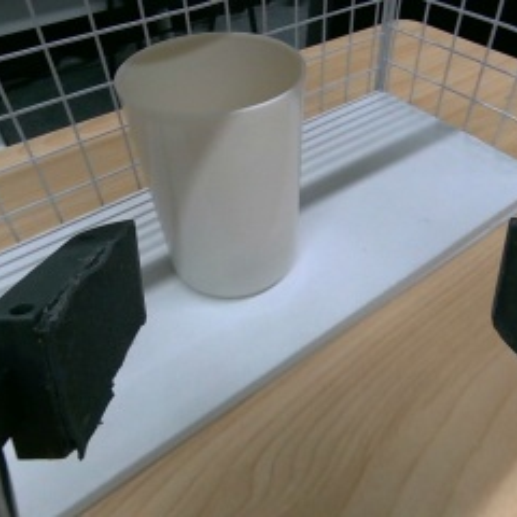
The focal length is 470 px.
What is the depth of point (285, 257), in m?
0.232
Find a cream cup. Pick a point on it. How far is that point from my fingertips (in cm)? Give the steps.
Where the fingertips would meet: pixel (330, 267), depth ≈ 11.2 cm
Cream cup: pixel (216, 162), depth ≈ 16.9 cm
Forward = object depth - fingertip depth = 16.9 - 11.2 = 5.7 cm
Right of the fingertips ≈ -3.6 cm
Down from the fingertips ≈ -3.7 cm
Total distance = √(forward² + right² + down²) = √(5.7² + (-3.6)² + (-3.7)²) = 7.7 cm
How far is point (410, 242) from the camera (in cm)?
26.7
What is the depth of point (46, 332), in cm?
6.6
